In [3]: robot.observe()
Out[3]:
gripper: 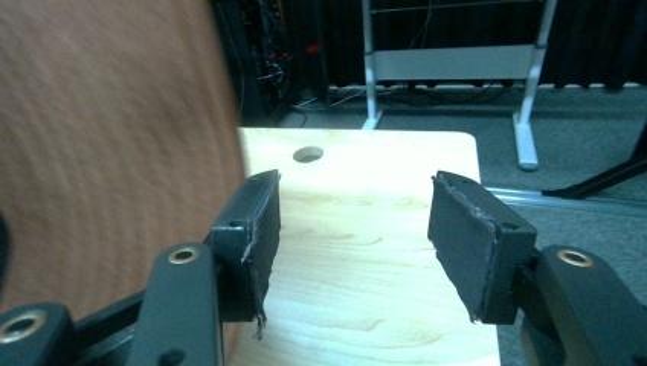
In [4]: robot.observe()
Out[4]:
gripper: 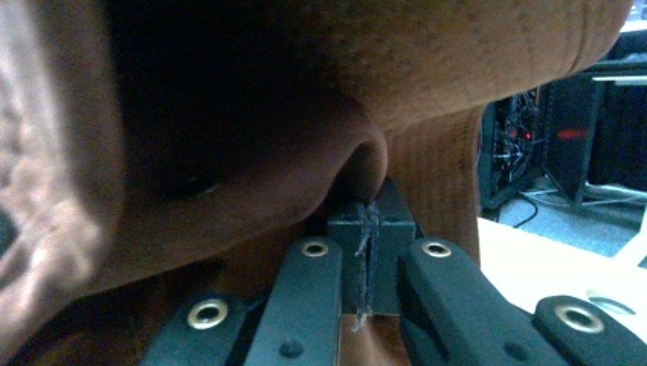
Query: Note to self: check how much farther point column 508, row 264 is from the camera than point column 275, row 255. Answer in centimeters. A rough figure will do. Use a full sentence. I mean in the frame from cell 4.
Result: With point column 275, row 255 set to zero depth, point column 508, row 264 sits at 36 centimeters.
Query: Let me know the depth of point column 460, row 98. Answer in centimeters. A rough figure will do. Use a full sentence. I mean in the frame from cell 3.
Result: The distance between the lens and point column 460, row 98 is 200 centimeters.
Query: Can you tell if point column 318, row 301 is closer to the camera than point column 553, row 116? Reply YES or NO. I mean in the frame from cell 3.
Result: YES
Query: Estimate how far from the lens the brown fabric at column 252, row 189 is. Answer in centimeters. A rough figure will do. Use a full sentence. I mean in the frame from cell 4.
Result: Looking through the camera, the brown fabric at column 252, row 189 is about 8 centimeters away.
